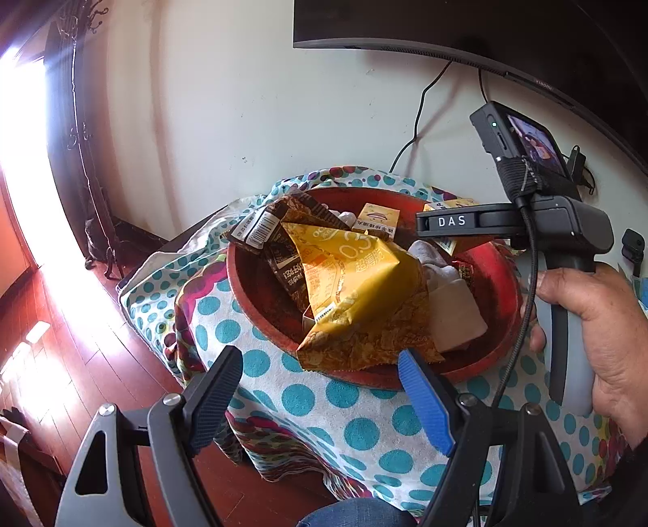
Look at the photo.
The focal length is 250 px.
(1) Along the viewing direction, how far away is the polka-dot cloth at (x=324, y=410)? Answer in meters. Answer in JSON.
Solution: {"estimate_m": 0.158}
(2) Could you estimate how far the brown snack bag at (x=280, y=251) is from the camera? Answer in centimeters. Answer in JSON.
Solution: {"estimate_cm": 22.5}
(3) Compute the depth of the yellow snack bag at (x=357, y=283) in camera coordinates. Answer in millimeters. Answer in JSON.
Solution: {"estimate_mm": 139}
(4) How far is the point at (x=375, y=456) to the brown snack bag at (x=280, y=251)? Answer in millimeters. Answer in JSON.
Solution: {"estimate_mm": 186}
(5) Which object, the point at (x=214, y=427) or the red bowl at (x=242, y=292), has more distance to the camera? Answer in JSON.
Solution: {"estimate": "red bowl at (x=242, y=292)"}
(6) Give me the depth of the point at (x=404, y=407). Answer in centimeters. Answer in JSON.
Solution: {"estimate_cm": 15.5}
